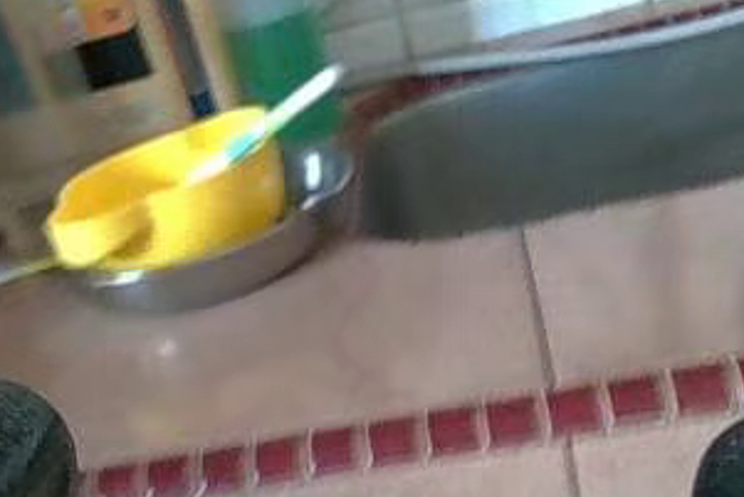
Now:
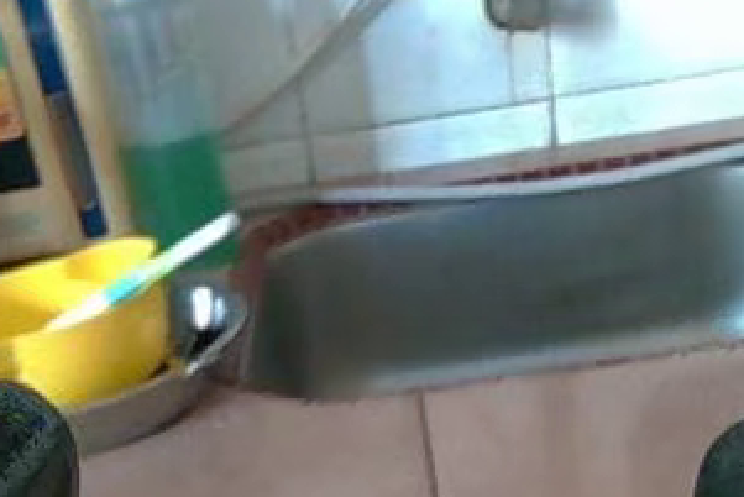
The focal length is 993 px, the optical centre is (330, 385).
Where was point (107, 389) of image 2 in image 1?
[235, 236]
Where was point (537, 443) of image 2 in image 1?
[631, 258]
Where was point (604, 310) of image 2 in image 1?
[706, 161]
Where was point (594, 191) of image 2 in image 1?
[691, 40]
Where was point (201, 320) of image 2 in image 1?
[312, 180]
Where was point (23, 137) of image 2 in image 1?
[134, 28]
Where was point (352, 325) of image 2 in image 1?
[454, 192]
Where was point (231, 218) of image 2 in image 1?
[335, 71]
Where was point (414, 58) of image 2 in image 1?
out of view
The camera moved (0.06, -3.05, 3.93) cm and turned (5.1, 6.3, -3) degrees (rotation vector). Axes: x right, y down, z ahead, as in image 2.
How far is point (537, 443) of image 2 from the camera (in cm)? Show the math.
Same point in image 1: (631, 258)
Lens distortion: small
With the camera's turn undone = (631, 258) rotated by (-5.1, -6.3, 3) degrees = (517, 362)
Parallax in y = 362 - 443 = -81 px
Pixels from centre = 362 - 385 = -23 px
Depth = (focal length × move down - pixels from centre × move ahead) / parallax = (993 × (-3.05) - (-23) × 3.93) / (-81) = (-3028.65 - (-90.39)) / (-81) = -2938.26 / (-81) = 36.3 cm
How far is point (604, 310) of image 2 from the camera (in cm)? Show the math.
Same point in image 1: (706, 161)
Lens distortion: small
With the camera's turn undone = (706, 161) rotated by (-5.1, -6.3, 3) degrees = (589, 275)
Parallax in y = 275 - 310 = -35 px
Pixels from centre = 275 - 385 = -110 px
Depth = (focal length × move down - pixels from centre × move ahead) / parallax = (993 × (-3.05) - (-110) × 3.93) / (-35) = (-3028.65 - (-432.3)) / (-35) = -2596.35 / (-35) = 74.2 cm
